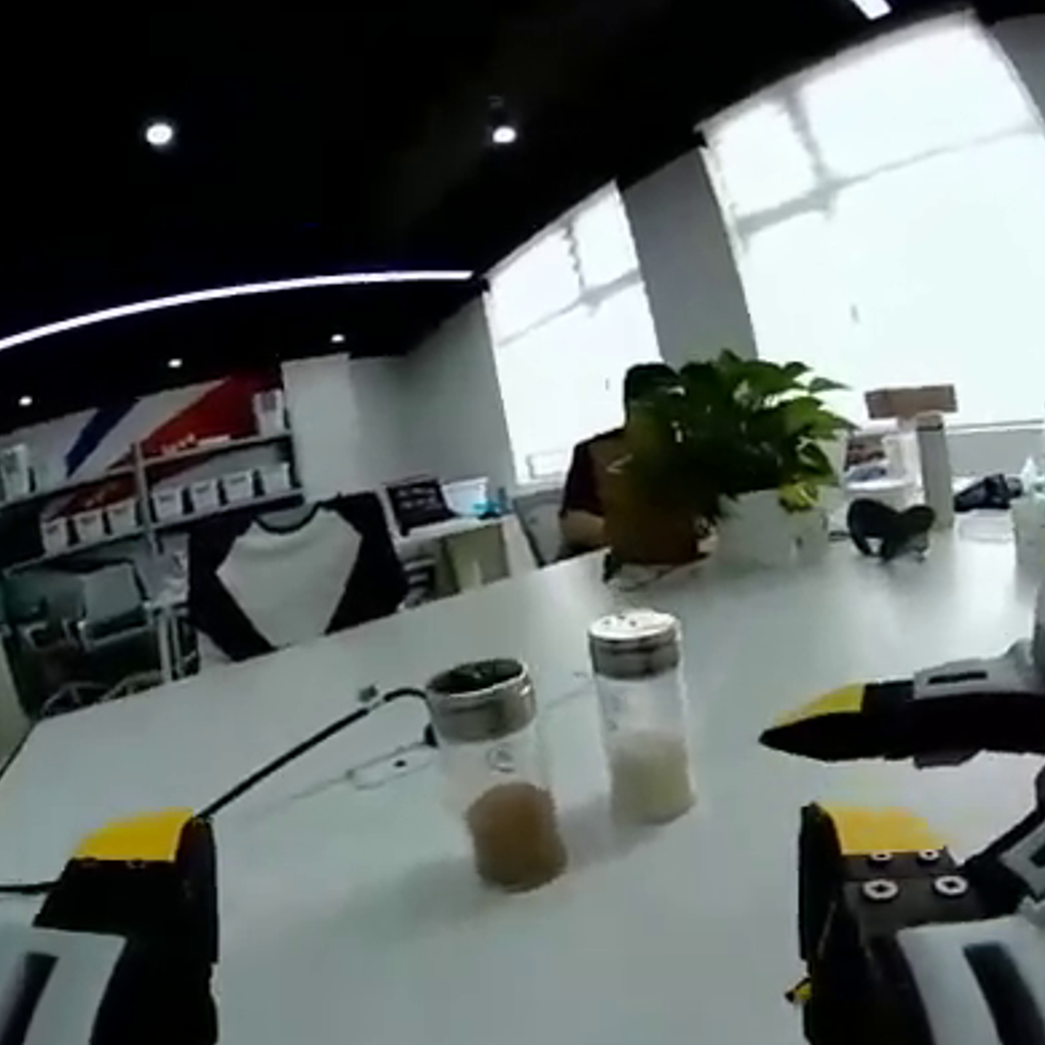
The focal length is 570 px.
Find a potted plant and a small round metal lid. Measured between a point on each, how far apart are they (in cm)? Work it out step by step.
Potted plant: pixel (740, 438), depth ≈ 83.9 cm
Small round metal lid: pixel (633, 644), depth ≈ 29.8 cm
Gap across the image ≈ 39.2 cm
Depth gap = 83.9 - 29.8 = 54.1 cm
Straight-line distance = √(gap across the image² + depth gap²) = √(39.2² + 54.1²) = 66.8 cm
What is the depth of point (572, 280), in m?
3.399
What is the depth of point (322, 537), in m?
1.139
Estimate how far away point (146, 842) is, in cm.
7.7
